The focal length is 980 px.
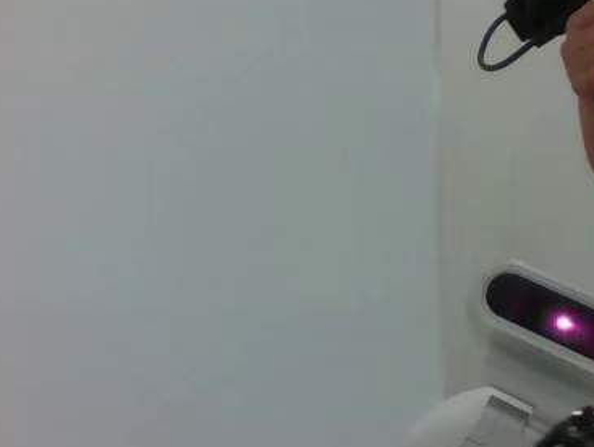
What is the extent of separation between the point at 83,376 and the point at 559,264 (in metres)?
1.11

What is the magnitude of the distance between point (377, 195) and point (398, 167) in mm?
27

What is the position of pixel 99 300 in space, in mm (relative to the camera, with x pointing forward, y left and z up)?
(786, 157, -61)

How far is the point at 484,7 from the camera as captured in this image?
68.86 inches

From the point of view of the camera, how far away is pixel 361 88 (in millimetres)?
765

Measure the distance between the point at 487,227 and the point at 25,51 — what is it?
104.9 centimetres

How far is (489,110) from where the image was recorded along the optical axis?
1.72 meters

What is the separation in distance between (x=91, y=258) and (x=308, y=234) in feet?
0.58

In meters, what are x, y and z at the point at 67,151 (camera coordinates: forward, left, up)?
(0.801, 0.185, 0.058)

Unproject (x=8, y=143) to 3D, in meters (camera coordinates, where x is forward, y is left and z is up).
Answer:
(0.810, 0.234, 0.065)

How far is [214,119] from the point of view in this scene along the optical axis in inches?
30.80

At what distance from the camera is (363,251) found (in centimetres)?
75.4

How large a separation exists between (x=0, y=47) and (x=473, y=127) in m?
1.05

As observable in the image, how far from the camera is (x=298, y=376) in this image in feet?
2.48

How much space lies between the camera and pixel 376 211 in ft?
2.48

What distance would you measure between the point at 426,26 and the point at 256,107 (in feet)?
0.48

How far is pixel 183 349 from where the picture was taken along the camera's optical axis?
0.77 m

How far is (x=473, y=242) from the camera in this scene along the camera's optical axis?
168.8cm
